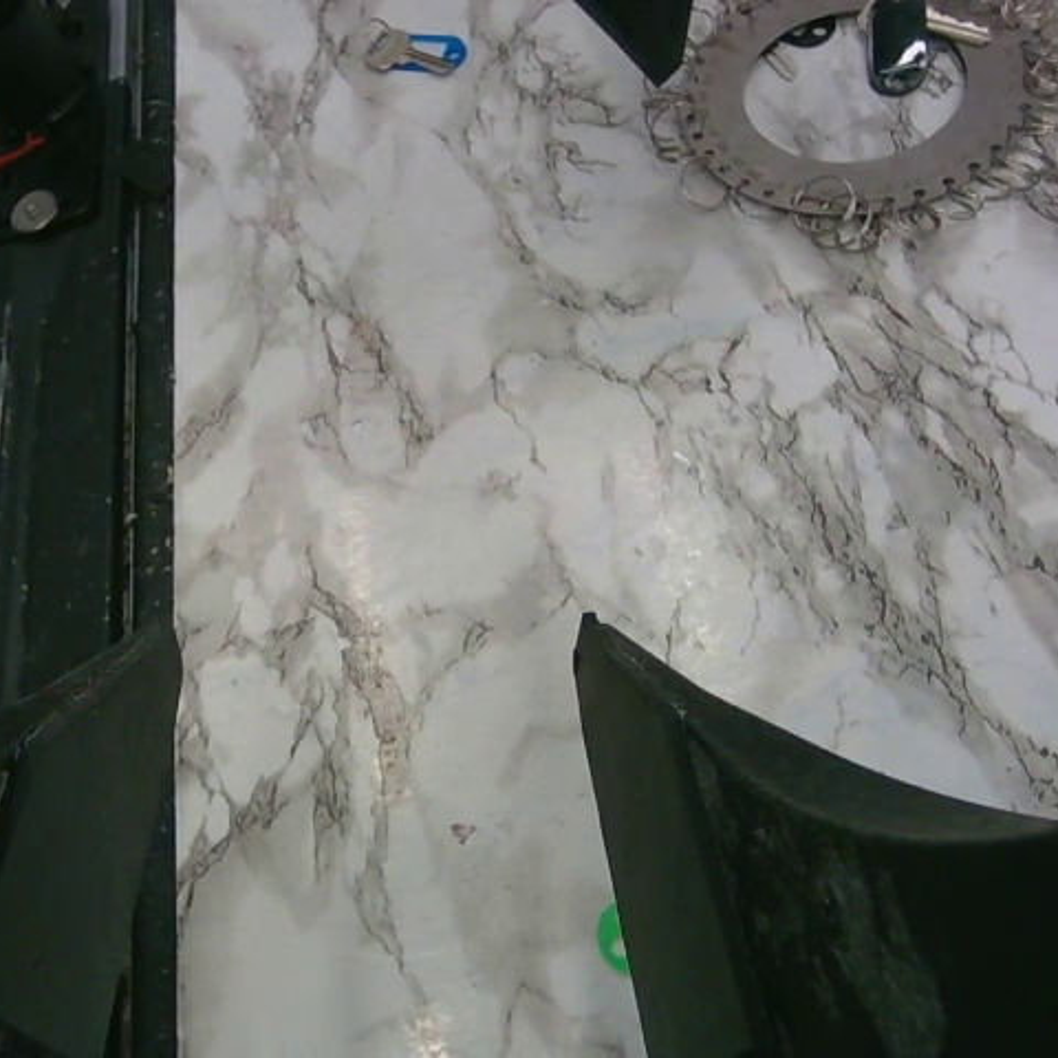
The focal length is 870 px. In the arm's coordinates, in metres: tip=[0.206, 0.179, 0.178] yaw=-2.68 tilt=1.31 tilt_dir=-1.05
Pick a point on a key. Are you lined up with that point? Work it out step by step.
Key: at (393, 49)
Where the gripper would land if lowered vertically: (509, 787)
Error right in the image ≈ -0.037 m
Error up in the image ≈ 0.376 m
Image right, in the arm's axes = (cos(yaw), sin(yaw)) = (cos(-2.68), sin(-2.68)) = (-0.895, -0.445)
Image up, in the arm's axes = (-sin(yaw), cos(yaw)) = (0.445, -0.895)
Move = error right × image right + error up × image up = -0.037 × (-0.895, -0.445) + 0.376 × (0.445, -0.895) = (0.200, -0.320) m
New position = tip + move = (0.206, 0.179) + (0.200, -0.320) = (0.406, -0.141) m
Distance to move = √(0.200² + (-0.320)²) = 0.377 m
Lined up (within 0.02 m)? 0.377 ≥ 0.02, so no
